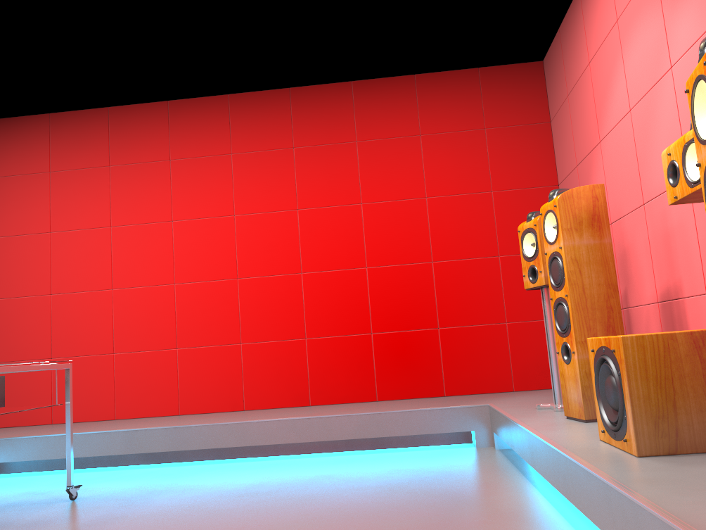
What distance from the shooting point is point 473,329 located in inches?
182

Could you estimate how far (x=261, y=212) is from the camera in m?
4.87

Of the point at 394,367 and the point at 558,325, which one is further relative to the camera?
the point at 394,367

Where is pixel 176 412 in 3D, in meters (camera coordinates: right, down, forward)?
(-1.33, 1.11, 4.71)

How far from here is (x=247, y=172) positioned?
4.92 metres

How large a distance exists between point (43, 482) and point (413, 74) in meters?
3.84

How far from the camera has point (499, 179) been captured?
476 centimetres

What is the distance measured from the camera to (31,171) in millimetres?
5068

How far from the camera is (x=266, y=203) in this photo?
16.0 feet

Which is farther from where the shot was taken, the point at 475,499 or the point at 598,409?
the point at 475,499

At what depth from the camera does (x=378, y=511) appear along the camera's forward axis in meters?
2.45

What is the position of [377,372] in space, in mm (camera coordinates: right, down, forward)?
(185, 799, 4635)

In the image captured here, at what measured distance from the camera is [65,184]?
5029mm

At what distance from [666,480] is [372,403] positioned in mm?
3017

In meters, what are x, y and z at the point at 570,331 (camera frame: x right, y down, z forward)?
(0.96, 0.29, 2.74)

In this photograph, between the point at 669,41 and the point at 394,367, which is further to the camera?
the point at 394,367

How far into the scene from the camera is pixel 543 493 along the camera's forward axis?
252cm

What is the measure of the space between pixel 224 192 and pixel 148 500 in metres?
2.58

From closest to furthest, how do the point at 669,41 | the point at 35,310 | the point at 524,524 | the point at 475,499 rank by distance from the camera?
the point at 524,524
the point at 475,499
the point at 669,41
the point at 35,310

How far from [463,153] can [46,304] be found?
3471 mm

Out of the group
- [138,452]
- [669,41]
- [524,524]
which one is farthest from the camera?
[138,452]

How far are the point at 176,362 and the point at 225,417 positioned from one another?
0.78 meters

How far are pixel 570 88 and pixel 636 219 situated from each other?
133 cm
